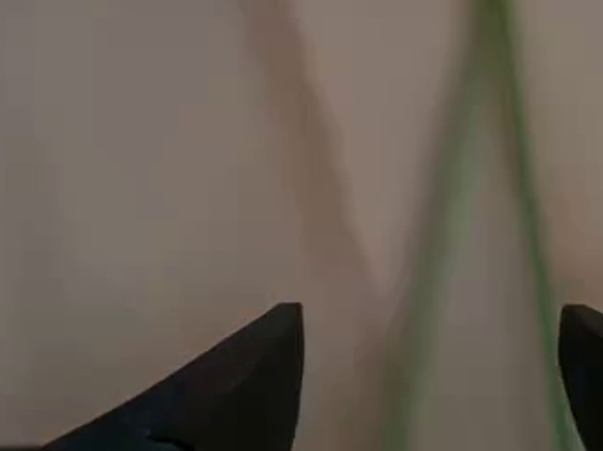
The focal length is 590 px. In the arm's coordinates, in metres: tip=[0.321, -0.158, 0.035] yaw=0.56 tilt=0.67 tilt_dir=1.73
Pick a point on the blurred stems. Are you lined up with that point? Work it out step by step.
Blurred stems: at (440, 265)
Where the gripper would land, going straight down: (384, 348)
Gap right in the image: about 0.015 m
Gap up in the image: about 0.021 m
Image right, in the arm's axes = (cos(yaw), sin(yaw)) = (cos(0.56), sin(0.56)) = (0.847, 0.531)
Image up, in the arm's axes = (-sin(yaw), cos(yaw)) = (-0.531, 0.847)
Move = gap right * image right + gap up * image up = 0.015 * (0.847, 0.531) + 0.021 * (-0.531, 0.847) = (0.002, 0.026) m
Target = tip + move = (0.321, -0.158) + (0.002, 0.026) = (0.323, -0.132) m
Distance to move = sqrt(0.002^2 + 0.026^2) = 0.026 m
Lined up (within 0.02 m)? 0.026 >= 0.02, so no
